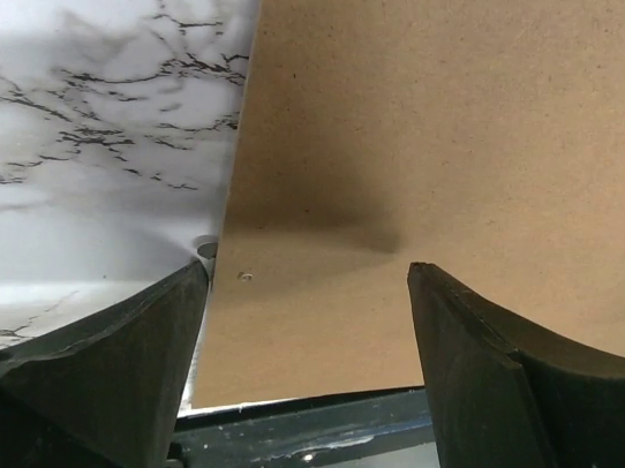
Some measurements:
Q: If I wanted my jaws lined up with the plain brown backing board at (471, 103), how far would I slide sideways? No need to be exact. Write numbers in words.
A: four centimetres to the right
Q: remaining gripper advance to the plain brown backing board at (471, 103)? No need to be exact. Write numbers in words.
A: two centimetres
